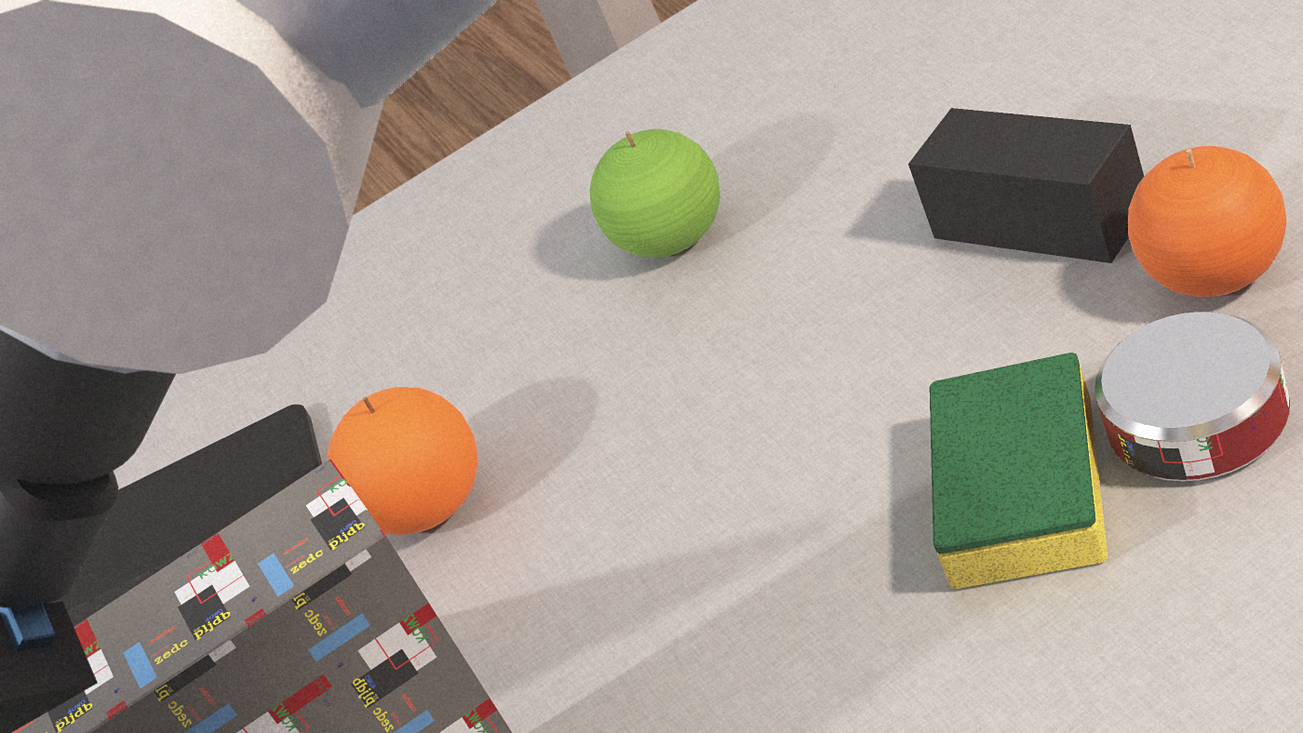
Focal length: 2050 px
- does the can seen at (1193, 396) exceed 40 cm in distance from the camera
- Yes.
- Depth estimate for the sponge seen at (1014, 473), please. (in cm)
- The sponge seen at (1014, 473) has a depth from the camera of 94.6 cm.
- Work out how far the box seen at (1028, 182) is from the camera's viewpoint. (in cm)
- Along the camera's viewing axis, the box seen at (1028, 182) is 106.8 cm out.
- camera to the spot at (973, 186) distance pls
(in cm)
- Looking through the camera, the spot at (973, 186) is about 109.5 cm away.
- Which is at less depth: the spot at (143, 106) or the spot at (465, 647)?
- The nearer to the camera, of the spot at (143, 106) and the spot at (465, 647), is the spot at (143, 106).
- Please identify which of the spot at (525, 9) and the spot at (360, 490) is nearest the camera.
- For the spot at (525, 9) versus the spot at (360, 490), closer to the camera is the spot at (360, 490).
